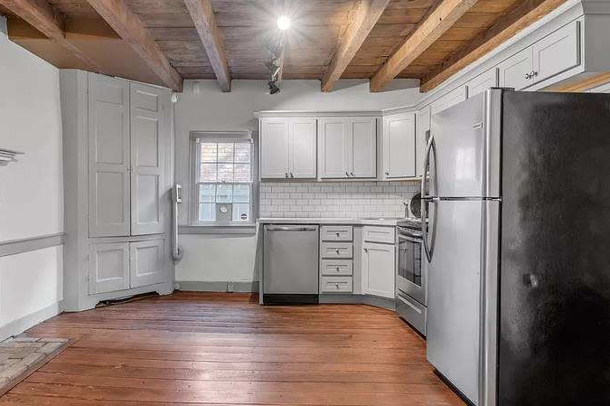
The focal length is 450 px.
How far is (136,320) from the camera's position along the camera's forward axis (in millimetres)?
4024

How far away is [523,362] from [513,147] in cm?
108

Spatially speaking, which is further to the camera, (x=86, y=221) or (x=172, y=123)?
(x=172, y=123)

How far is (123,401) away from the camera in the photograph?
2413 mm

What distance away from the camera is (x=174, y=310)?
4428mm

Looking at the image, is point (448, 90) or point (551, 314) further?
point (448, 90)

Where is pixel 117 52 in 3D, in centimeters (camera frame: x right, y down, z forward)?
(-169, -134, 395)

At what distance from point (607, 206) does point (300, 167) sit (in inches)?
128

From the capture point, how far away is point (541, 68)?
2.89 meters

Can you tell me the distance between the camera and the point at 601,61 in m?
2.43

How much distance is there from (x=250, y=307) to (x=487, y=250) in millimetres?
2864

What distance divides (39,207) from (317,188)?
3.02 metres

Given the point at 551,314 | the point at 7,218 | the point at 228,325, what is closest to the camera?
the point at 551,314

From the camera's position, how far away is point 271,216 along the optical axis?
542cm

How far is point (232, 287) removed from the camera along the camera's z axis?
544 cm

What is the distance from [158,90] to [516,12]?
357 centimetres

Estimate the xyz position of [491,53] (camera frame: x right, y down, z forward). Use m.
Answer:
(1.49, -1.21, 3.88)

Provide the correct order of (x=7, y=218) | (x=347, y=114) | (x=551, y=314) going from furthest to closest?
(x=347, y=114) → (x=7, y=218) → (x=551, y=314)

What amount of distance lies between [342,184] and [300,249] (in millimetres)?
1110

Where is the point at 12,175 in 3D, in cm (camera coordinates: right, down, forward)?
(-235, -22, 343)

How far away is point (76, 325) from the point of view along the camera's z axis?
377cm

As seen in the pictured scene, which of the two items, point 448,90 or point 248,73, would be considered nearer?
point 448,90

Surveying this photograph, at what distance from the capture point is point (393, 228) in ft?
15.1
